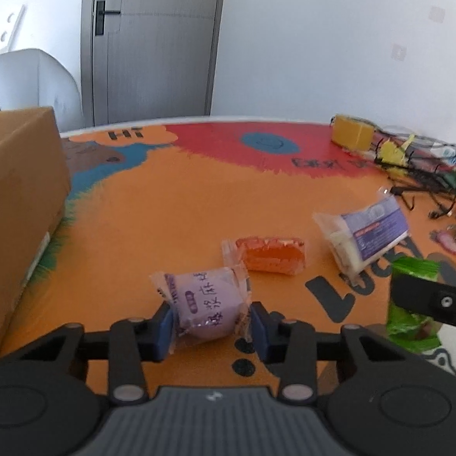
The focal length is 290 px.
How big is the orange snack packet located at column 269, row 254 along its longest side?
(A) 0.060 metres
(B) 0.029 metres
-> A
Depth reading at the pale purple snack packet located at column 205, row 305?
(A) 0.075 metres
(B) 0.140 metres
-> B
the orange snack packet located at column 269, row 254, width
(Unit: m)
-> 0.024 metres
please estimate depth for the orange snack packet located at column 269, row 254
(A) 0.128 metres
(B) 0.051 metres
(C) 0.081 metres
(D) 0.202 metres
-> D
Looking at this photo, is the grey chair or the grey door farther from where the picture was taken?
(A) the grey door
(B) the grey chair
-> A
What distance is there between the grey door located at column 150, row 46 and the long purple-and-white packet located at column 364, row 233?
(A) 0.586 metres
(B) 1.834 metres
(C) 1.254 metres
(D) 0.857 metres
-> B
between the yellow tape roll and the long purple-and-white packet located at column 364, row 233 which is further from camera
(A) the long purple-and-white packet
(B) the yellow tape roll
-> B
